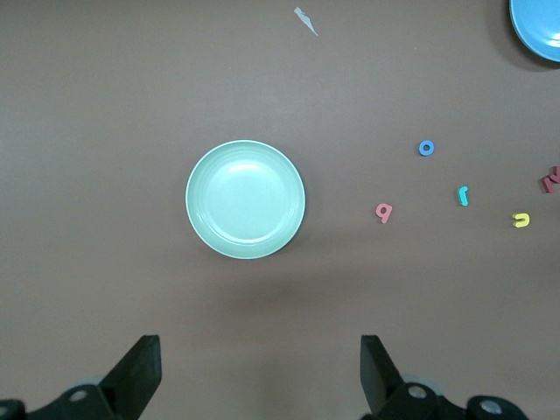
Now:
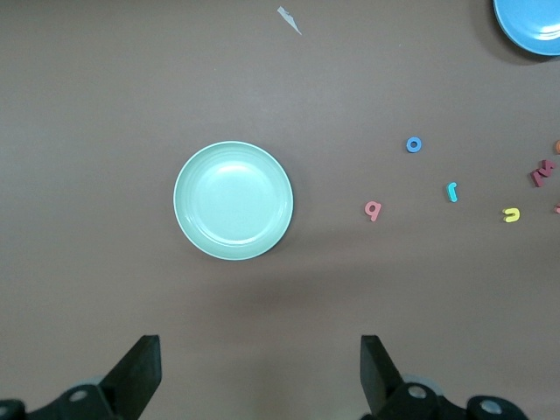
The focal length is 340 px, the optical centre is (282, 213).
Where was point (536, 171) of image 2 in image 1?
[547, 177]
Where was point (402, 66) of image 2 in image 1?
[417, 70]
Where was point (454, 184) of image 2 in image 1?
[465, 188]
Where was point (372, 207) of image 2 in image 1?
[383, 209]
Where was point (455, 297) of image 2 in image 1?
[463, 301]
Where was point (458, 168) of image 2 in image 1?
[469, 172]
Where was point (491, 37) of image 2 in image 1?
[506, 42]
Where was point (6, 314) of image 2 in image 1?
[14, 308]
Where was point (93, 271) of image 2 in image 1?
[102, 267]
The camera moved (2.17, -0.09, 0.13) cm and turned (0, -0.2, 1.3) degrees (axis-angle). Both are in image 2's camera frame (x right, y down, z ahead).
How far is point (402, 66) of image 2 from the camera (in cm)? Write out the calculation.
Match in image 1: (417, 70)
Lens distortion: small
With the camera's turn undone = (417, 70) rotated by (0, 0.2, -1.3) degrees = (415, 67)
Shift in x = 415 − 402 = 13 px
Pixels from centre = 415 − 282 = 133 px
Depth = (focal length × move right − pixels from centre × move ahead) / shift = (340 × 2.17 − 133 × 0.13) / 13 = (737.8 − 17.29) / 13 = 720.51 / 13 = 55.4 cm
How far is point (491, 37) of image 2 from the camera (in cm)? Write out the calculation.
Match in image 1: (506, 42)
Lens distortion: small
With the camera's turn undone = (506, 42) rotated by (0, 0.2, -1.3) degrees = (504, 37)
Shift in x = 504 − 491 = 13 px
Pixels from centre = 504 − 282 = 222 px
Depth = (focal length × move right − pixels from centre × move ahead) / shift = (340 × 2.17 − 222 × 0.13) / 13 = (737.8 − 28.86) / 13 = 708.94 / 13 = 54.5 cm
